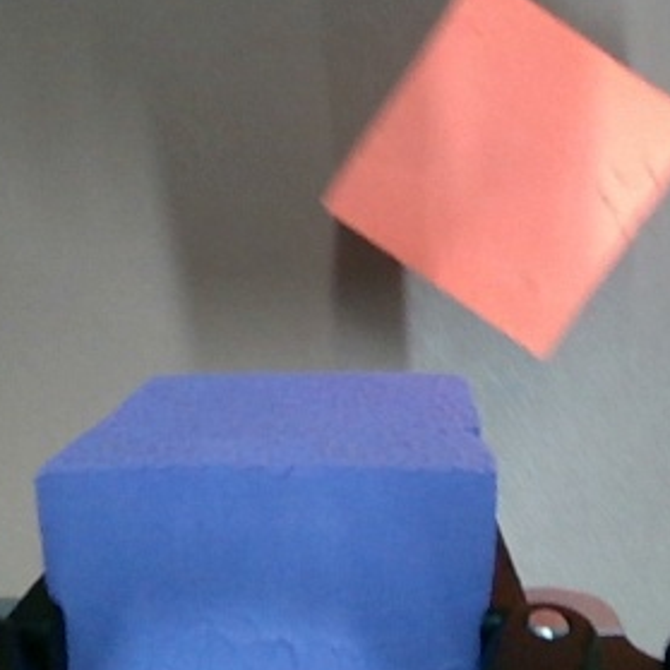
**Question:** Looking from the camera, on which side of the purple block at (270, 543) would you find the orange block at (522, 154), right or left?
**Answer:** right

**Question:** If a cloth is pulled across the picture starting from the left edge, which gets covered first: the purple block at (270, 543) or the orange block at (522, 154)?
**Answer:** the purple block

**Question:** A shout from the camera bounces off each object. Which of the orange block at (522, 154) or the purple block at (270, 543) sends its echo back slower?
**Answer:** the orange block

